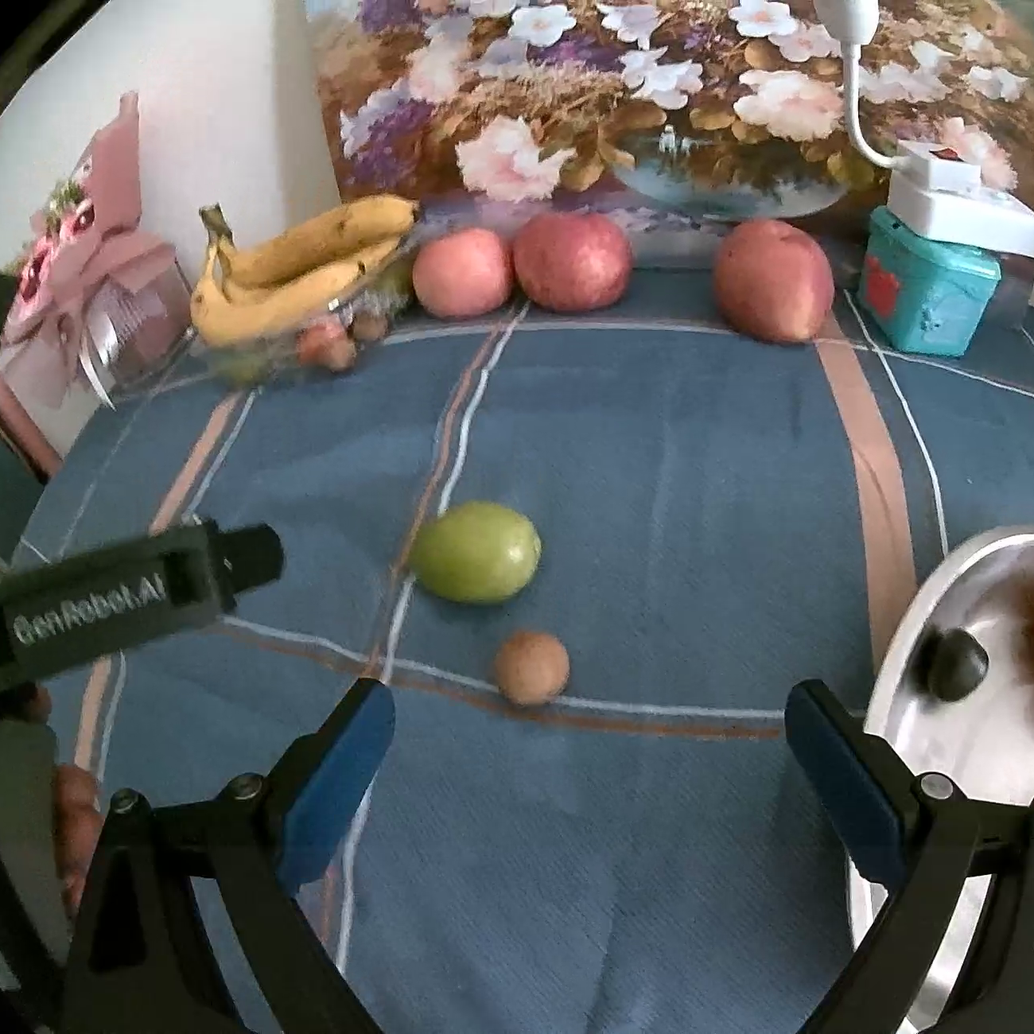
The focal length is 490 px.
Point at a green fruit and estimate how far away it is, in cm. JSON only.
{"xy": [480, 550], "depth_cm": 17.0}
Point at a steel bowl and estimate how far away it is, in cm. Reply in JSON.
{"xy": [984, 748], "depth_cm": 13.3}
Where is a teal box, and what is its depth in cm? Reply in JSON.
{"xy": [927, 292], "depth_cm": 21.1}
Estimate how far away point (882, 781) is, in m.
0.066
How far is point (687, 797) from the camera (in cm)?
14.5
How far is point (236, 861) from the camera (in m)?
0.045
